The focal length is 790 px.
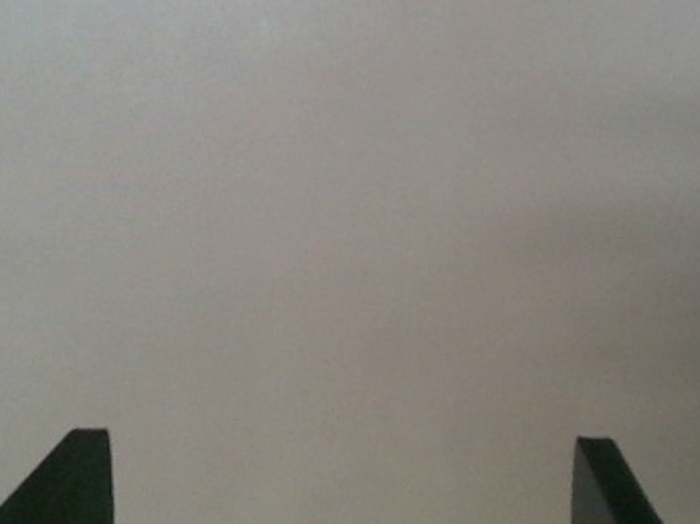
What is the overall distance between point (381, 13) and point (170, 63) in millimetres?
165

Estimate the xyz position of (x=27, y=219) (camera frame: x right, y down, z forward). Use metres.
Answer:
(-0.259, -0.035, 0.644)

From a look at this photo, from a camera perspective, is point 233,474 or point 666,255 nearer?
point 666,255

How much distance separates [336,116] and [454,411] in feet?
0.855

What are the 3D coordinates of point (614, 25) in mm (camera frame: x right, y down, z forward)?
(195, -174, 554)

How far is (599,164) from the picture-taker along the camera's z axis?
585 millimetres

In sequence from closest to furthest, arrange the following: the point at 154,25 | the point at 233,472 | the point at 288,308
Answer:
the point at 154,25 < the point at 288,308 < the point at 233,472

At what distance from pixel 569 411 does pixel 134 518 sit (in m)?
0.387

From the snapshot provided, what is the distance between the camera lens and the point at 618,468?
0.446ft

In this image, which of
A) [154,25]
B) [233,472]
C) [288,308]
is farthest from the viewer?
[233,472]

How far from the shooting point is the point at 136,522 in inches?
28.28

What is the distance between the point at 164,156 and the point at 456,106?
230 mm

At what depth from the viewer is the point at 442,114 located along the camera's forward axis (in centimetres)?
58.6

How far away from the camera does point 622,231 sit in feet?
1.964

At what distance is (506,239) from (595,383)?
5.57 inches

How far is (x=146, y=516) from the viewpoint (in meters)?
0.716

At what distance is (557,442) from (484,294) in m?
0.142

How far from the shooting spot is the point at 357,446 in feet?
2.215

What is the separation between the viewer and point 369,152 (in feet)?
1.969

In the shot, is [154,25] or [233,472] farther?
[233,472]

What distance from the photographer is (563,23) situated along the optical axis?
0.557m

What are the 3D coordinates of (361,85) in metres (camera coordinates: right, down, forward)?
(0.009, -0.134, 0.586)

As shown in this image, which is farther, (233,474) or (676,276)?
(233,474)
